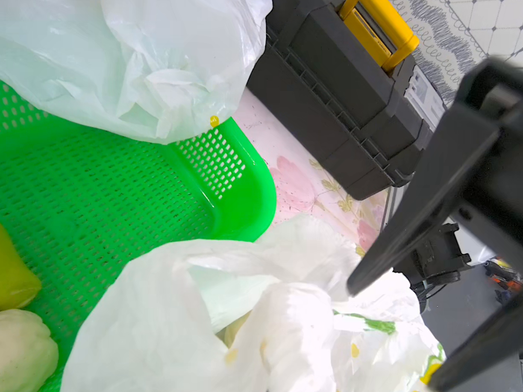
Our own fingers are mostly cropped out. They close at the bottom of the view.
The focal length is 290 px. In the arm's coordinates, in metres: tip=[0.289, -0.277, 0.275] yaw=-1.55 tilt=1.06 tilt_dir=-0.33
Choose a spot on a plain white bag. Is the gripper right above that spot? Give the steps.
Plain white bag: pixel (135, 57)
Going straight down, the gripper lands at: (287, 391)
Gap right in the image ≈ -0.090 m
Gap up in the image ≈ 0.257 m
Image right, in the arm's axes = (cos(yaw), sin(yaw)) = (cos(-1.55), sin(-1.55)) = (0.021, -1.000)
Image up, in the arm's axes = (-sin(yaw), cos(yaw)) = (1.000, 0.021)
Move = gap right × image right + gap up × image up = -0.090 × (0.021, -1.000) + 0.257 × (1.000, 0.021) = (0.255, 0.095) m
Target = tip + move = (0.289, -0.277) + (0.255, 0.095) = (0.544, -0.182) m
Length of the move = √(0.255² + 0.095²) = 0.272 m
Lined up (within 0.02 m)? 0.272 ≥ 0.02, so no
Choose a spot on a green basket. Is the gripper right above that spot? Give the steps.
Green basket: pixel (92, 196)
Going straight down, the gripper lands at: (287, 391)
Gap right in the image ≈ -0.101 m
Gap up in the image ≈ 0.178 m
Image right, in the arm's axes = (cos(yaw), sin(yaw)) = (cos(-1.55), sin(-1.55)) = (0.021, -1.000)
Image up, in the arm's axes = (-sin(yaw), cos(yaw)) = (1.000, 0.021)
Move = gap right × image right + gap up × image up = -0.101 × (0.021, -1.000) + 0.178 × (1.000, 0.021) = (0.176, 0.105) m
Target = tip + move = (0.289, -0.277) + (0.176, 0.105) = (0.465, -0.172) m
Length of the move = √(0.176² + 0.105²) = 0.205 m
Lined up (within 0.02 m)? 0.205 ≥ 0.02, so no
